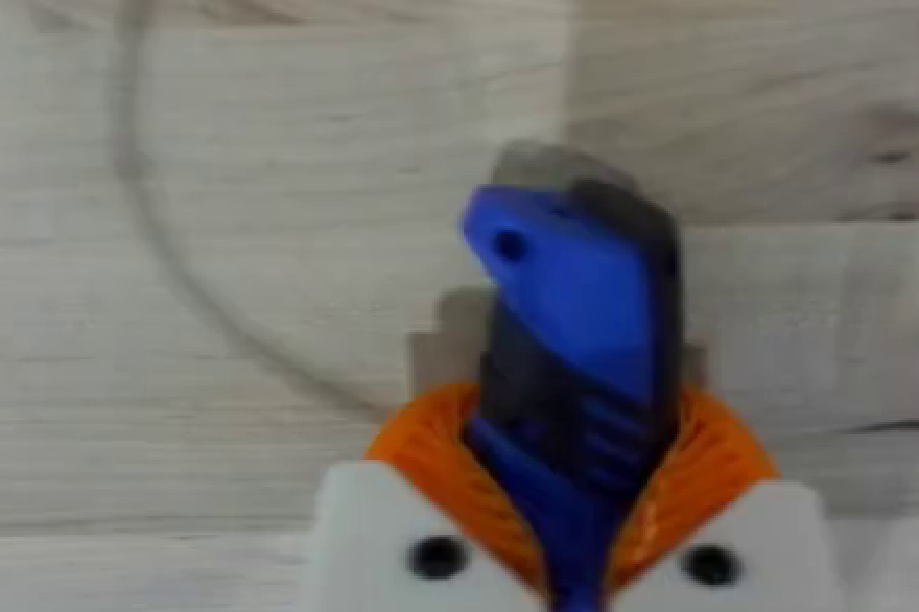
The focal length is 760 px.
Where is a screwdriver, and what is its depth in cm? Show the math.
Position in the image: (579, 274)
Opposite edges: (476, 407), (679, 405)
Span in pixels = √((679 − 476)² + (407 − 405)²) = 203 px
Actual span ≈ 4.7 cm
Distance from the camera = focal length × actual span ÷ span in pixels = 760 × 4.7 ÷ 203 = 17.6 cm
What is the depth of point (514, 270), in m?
0.17
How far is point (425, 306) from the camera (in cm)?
19.4
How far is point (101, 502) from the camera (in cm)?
22.3
